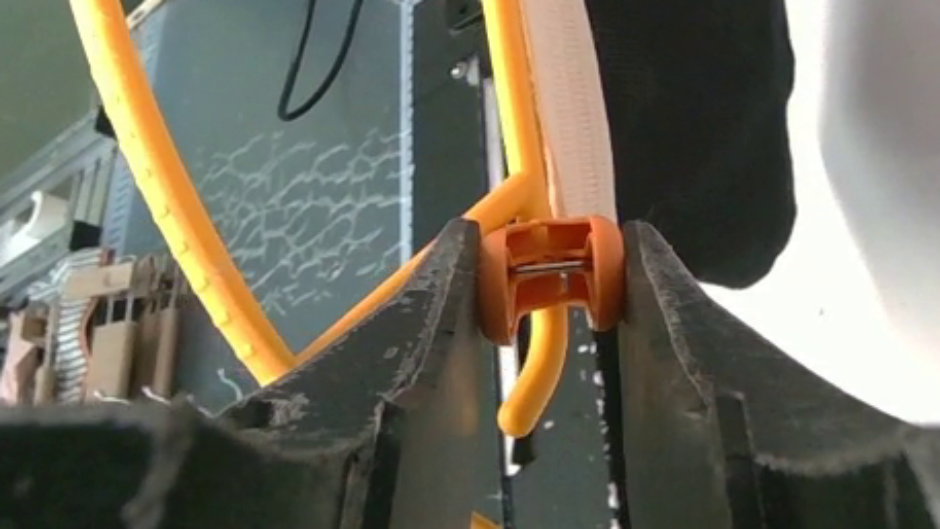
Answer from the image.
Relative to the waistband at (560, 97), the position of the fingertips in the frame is lower.
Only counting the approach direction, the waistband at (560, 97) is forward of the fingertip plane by 3.0 centimetres.
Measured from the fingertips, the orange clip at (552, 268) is 1.6 centimetres away.
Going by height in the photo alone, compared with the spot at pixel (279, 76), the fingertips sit lower.
